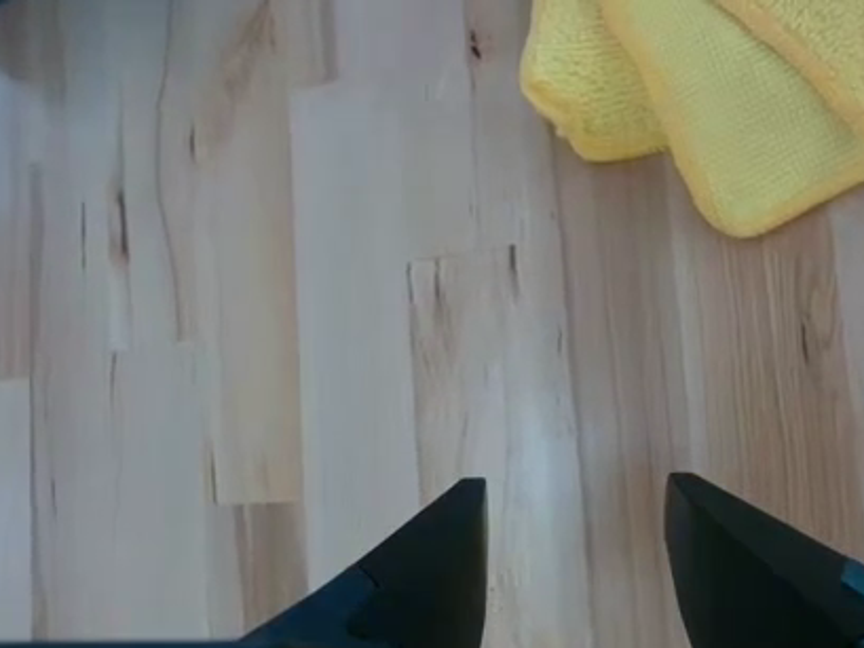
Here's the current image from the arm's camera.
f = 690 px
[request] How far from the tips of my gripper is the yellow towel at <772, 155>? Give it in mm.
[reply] 126
